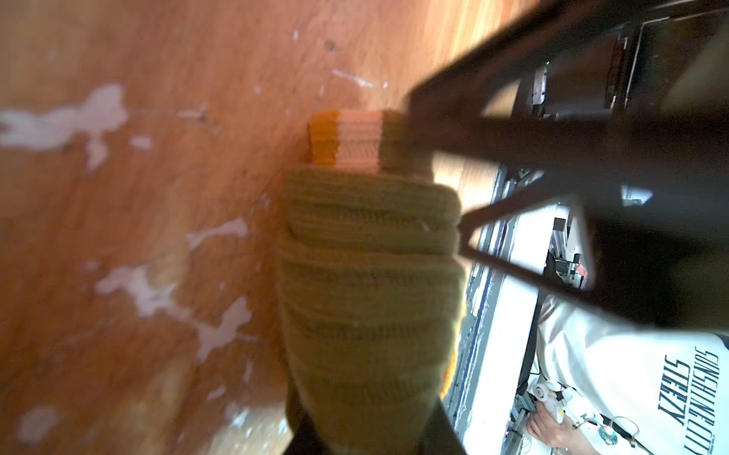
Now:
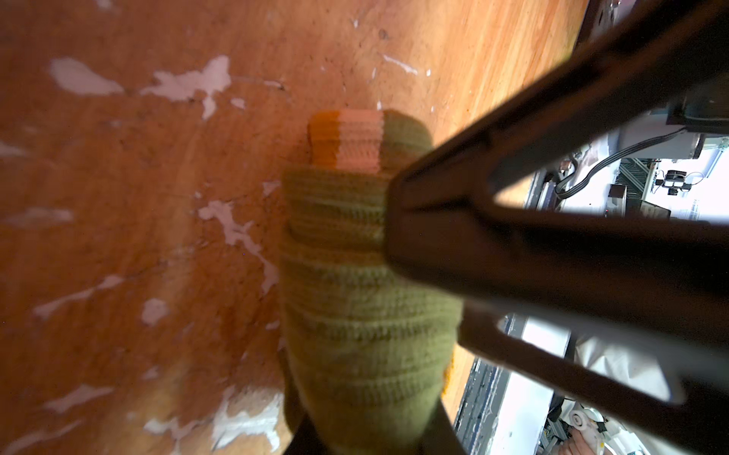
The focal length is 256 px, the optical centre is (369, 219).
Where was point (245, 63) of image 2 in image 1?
[148, 92]
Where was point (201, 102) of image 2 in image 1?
[84, 147]
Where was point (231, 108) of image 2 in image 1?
[131, 150]
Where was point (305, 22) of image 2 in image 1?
[228, 36]
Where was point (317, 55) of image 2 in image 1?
[249, 74]
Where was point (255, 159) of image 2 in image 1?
[174, 208]
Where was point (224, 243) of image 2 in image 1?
[138, 317]
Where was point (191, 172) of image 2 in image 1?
[77, 239]
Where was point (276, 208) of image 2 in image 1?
[210, 261]
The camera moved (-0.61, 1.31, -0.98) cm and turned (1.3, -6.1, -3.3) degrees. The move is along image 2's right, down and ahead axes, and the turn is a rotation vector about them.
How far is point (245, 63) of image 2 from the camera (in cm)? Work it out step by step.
Match in image 1: (148, 92)
Lens distortion: small, but non-square pixels can throw off triangulation
Depth by eye ≈ 6.9 cm
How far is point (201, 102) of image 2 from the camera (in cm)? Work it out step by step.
Match in image 1: (84, 147)
Lens distortion: small
Without the rotation = (84, 147) rotated by (-1.3, 6.1, 3.3) degrees = (144, 146)
Shift in x = 144 − 201 = -57 px
Pixels from centre = 144 − 369 = -225 px
Depth = (focal length × move right − pixels from centre × move ahead) ÷ shift = (256 × (-0.61) − (-225) × (-0.98)) ÷ (-57) = (-156.16 − 220.5) ÷ (-57) = -376.66 ÷ (-57) = 6.6 cm
